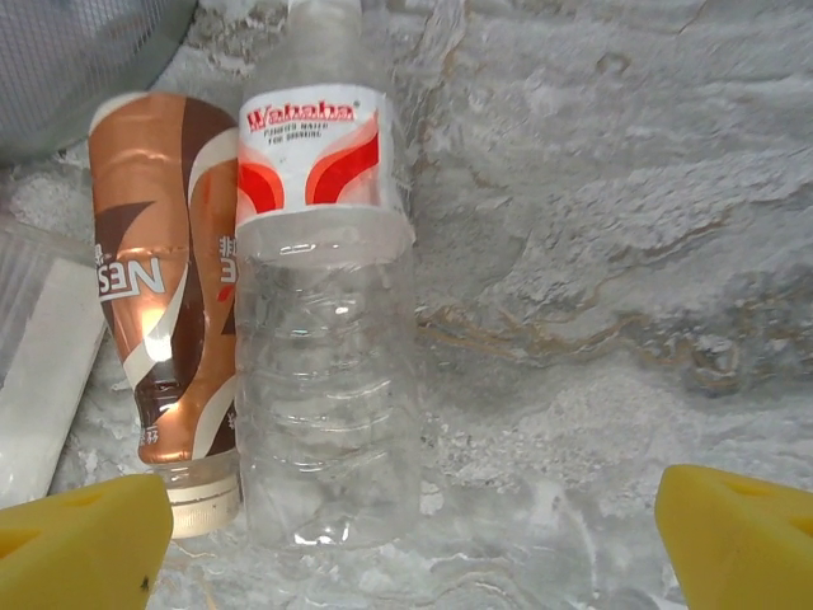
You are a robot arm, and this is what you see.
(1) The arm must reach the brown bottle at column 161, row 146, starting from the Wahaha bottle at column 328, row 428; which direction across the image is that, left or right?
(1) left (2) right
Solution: (1) left
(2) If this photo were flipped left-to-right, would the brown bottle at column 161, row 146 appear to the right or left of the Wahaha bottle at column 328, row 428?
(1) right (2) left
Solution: (1) right
